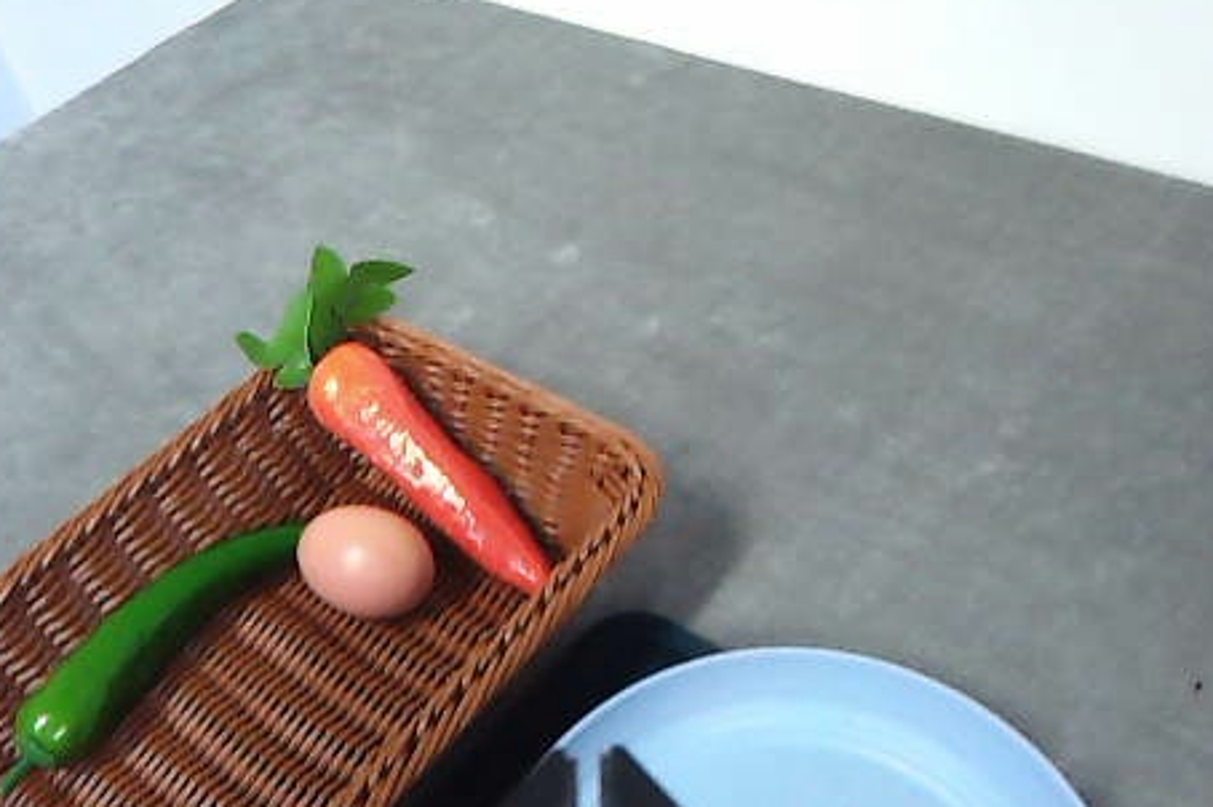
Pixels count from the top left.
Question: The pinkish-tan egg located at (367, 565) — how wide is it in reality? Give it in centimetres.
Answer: About 5.4 cm across.

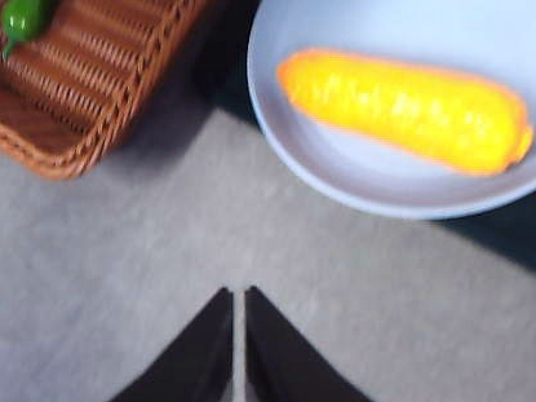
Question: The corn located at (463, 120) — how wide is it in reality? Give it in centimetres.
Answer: About 4.2 cm across.

